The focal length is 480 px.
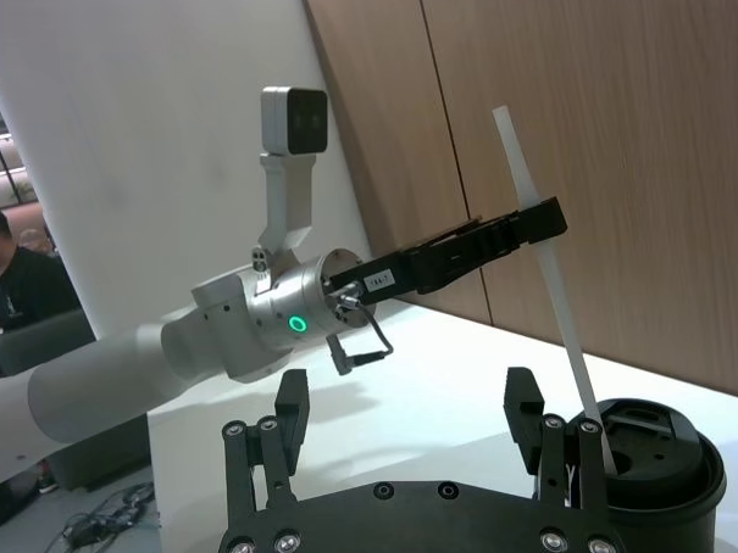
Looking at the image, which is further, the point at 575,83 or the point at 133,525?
the point at 133,525

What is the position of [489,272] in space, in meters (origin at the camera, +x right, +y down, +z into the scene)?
(0.177, -0.006, 0.700)

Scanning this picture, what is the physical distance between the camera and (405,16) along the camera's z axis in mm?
661

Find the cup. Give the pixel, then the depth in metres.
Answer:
(669, 464), 0.242 metres

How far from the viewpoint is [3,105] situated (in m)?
0.700

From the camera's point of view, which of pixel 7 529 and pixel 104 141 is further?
pixel 7 529

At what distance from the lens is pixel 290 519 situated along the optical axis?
103 mm

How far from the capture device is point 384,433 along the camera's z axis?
533 mm

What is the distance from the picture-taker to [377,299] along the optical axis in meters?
0.294

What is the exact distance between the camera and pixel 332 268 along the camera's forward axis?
0.319 m

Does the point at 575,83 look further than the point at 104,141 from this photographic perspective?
No

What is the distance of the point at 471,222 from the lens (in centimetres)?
26.9

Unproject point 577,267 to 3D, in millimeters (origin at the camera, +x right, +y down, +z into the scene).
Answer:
(242, -11, 551)

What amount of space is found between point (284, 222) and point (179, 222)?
1.873ft

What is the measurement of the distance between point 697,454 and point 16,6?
0.943 metres

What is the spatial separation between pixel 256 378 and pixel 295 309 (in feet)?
0.314

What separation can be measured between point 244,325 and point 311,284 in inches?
3.32

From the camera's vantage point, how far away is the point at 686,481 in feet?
0.776
